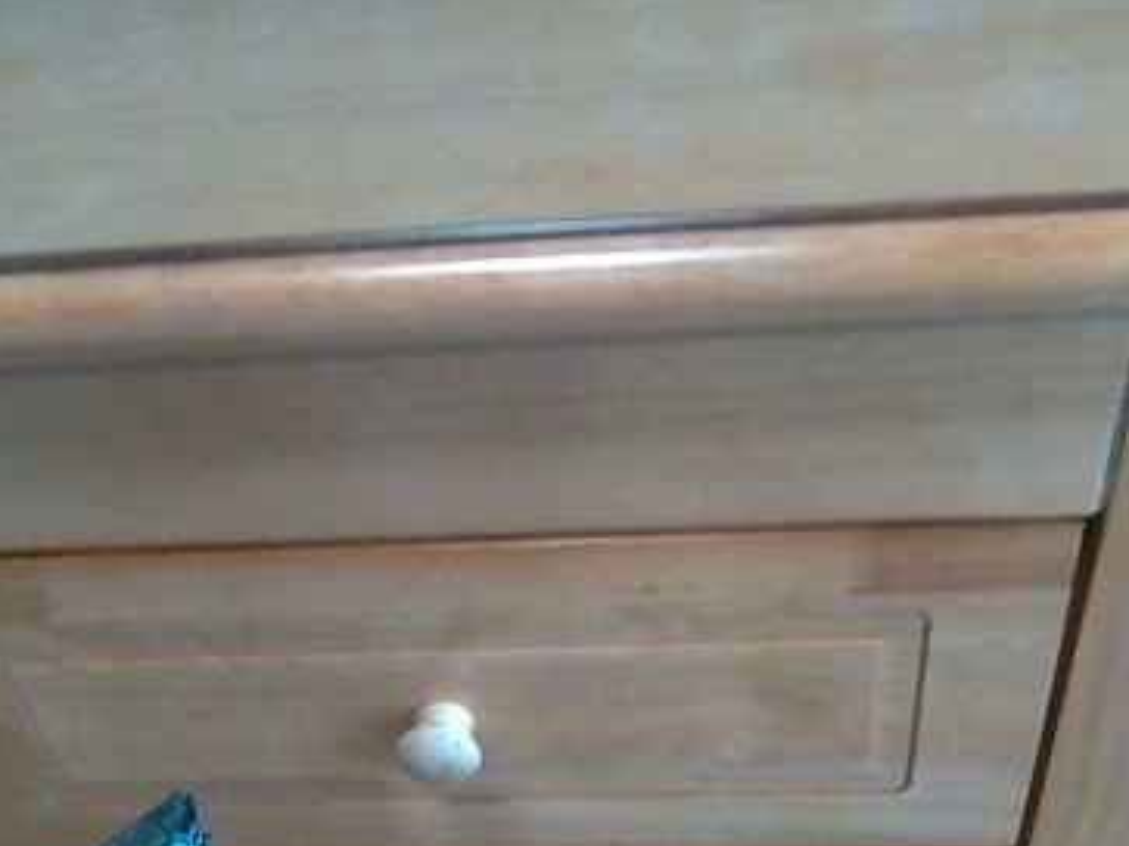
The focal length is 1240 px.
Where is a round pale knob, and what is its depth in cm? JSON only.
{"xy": [436, 751], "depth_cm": 36.9}
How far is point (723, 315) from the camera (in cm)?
27.3
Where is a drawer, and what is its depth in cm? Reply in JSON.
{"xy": [782, 688], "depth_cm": 37.1}
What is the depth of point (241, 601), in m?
0.360
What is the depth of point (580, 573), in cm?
34.5
